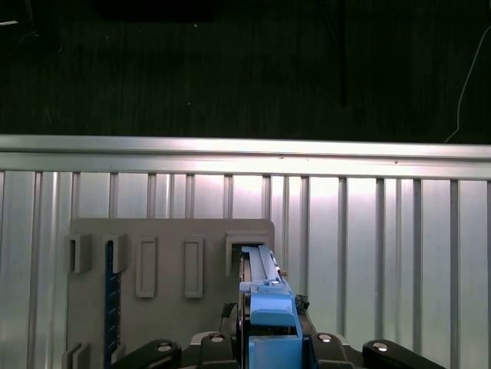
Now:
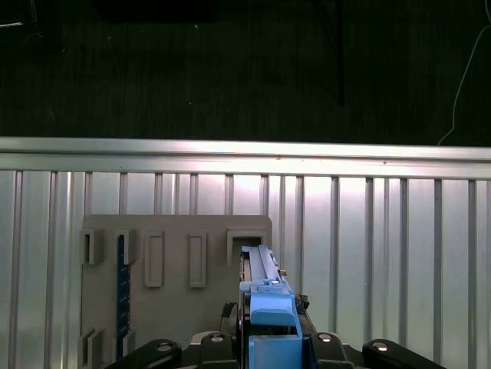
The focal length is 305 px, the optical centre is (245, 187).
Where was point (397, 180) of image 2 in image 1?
[410, 180]
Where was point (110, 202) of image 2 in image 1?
[99, 205]
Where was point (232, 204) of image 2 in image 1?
[232, 207]
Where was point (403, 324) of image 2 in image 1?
[417, 337]
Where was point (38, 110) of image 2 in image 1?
[34, 110]
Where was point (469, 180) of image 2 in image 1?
[488, 181]
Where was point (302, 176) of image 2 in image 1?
[307, 176]
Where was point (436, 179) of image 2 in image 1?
[452, 180]
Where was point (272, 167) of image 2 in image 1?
[275, 166]
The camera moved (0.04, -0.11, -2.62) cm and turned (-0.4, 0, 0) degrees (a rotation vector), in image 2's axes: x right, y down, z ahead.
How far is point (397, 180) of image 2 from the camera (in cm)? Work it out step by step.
Match in image 1: (410, 180)
Lens distortion: small
Corrected for the turn = (410, 180) rotated by (0.4, 0, 0) degrees = (410, 178)
Parallax in x = 410 - 397 = 13 px
Pixels from centre = 410 - 245 = 165 px
Depth = (focal length * move right - pixels from centre * move ahead) / parallax = (305 * 0.04 - 165 * (-2.62)) / 13 = (12.2 - (-432.3)) / 13 = 444.5 / 13 = 34.2 cm
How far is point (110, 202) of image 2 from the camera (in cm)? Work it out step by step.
Match in image 1: (99, 205)
Lens distortion: small
Corrected for the turn = (99, 205) rotated by (0.4, 0, 0) degrees = (99, 203)
Parallax in x = 99 - 110 = -11 px
Pixels from centre = 99 - 245 = -146 px
Depth = (focal length * move right - pixels from centre * move ahead) / parallax = (305 * 0.04 - (-146) * (-2.62)) / (-11) = (12.2 - 382.52) / (-11) = -370.32 / (-11) = 33.7 cm
